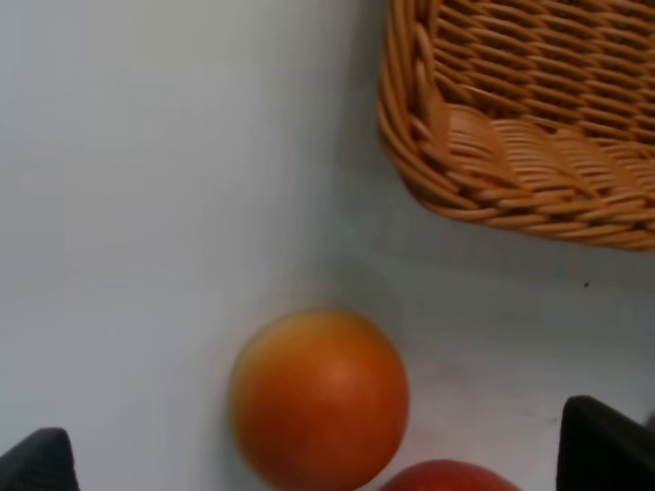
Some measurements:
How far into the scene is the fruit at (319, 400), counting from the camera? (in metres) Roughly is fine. About 0.20 metres
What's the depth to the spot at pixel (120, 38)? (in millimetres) About 211 millimetres
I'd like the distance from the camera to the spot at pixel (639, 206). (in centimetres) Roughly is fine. About 19 centimetres
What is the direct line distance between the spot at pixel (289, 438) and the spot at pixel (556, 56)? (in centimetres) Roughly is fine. About 16 centimetres
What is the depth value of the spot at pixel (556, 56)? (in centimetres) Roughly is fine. About 23 centimetres
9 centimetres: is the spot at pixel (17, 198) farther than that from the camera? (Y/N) Y
